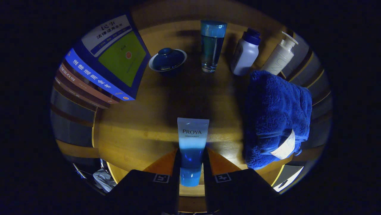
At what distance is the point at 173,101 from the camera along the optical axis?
191 mm

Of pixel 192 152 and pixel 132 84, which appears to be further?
pixel 132 84

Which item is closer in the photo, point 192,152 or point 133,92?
point 192,152

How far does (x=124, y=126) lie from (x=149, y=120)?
0.230 ft

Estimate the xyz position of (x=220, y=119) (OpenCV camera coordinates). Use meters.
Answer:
(0.051, 0.017, 0.178)

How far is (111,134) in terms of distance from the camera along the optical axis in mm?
177

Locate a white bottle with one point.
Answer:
(246, 53)

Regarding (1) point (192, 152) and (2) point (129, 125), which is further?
(2) point (129, 125)

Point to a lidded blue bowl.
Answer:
(167, 60)

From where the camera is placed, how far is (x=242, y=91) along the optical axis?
190mm

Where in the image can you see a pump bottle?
(279,55)

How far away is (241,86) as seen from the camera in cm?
19.3

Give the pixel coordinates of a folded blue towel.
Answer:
[275, 116]

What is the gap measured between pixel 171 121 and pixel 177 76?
113 mm

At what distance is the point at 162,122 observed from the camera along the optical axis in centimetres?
18.1

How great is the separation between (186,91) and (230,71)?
0.392ft

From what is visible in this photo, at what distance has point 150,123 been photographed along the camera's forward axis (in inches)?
7.12

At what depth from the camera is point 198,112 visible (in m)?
0.183

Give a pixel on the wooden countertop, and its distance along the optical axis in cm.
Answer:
[134,130], 17.9 cm

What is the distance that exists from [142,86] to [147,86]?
0.043 ft

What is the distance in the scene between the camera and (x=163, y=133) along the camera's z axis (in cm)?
17.5

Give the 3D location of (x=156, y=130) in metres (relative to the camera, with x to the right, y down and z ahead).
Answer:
(-0.070, 0.043, 0.177)

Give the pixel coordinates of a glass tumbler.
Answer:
(211, 44)
